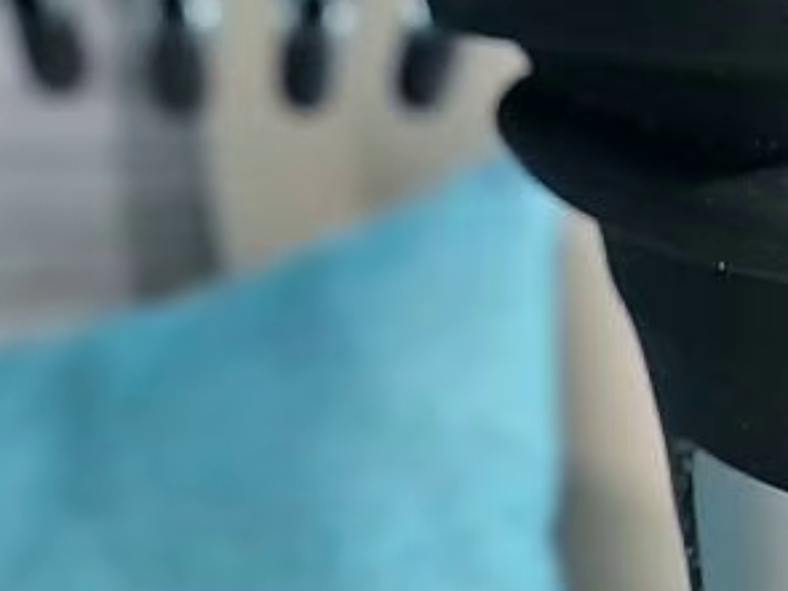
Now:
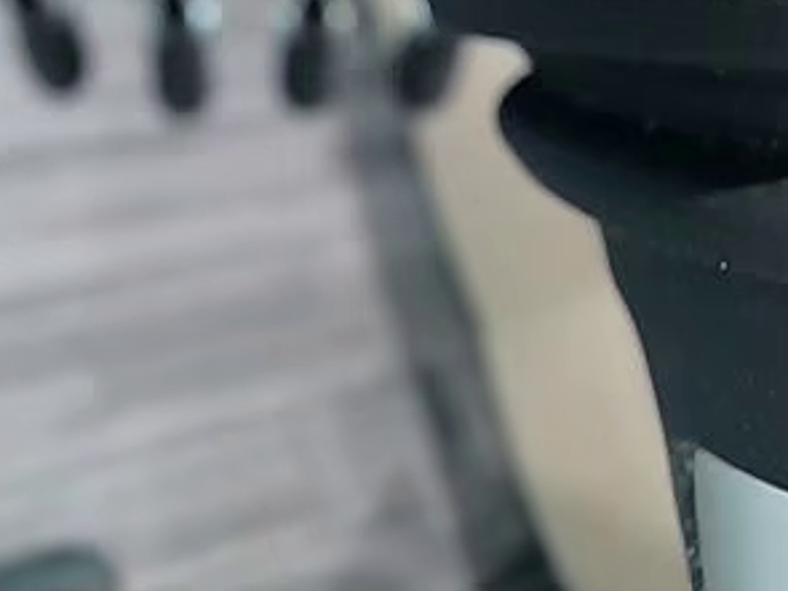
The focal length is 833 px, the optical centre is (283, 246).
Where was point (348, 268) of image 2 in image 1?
[96, 202]
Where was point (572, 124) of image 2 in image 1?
on the gripper
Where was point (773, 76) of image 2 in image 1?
on the gripper
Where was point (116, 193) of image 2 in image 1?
out of view
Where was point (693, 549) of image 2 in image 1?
on the gripper
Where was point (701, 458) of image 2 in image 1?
on the gripper
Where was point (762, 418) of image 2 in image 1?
on the gripper
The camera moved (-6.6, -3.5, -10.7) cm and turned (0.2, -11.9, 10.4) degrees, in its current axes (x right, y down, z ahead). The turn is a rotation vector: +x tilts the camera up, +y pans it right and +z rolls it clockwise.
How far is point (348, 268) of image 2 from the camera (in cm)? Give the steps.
Match in image 1: (96, 202)
Lens distortion: small
Corrected for the turn = (96, 202) rotated by (-0.2, 11.9, -10.4) degrees = (267, 224)
Disparity in x = 267 − 348 = -81 px
Pixels from centre = 267 − 283 = -16 px
Depth = (focal length × move right − pixels from centre × move ahead) ÷ disparity = (833 × (-6.6) − (-16) × (-10.7)) ÷ (-81) = (-5497.8 − 171.2) ÷ (-81) = -5669 ÷ (-81) = 70.0 cm
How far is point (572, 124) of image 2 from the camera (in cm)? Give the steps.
Match in image 1: it moves with the camera, so can't triangulate
Depth by eye ≈ 8.4 cm
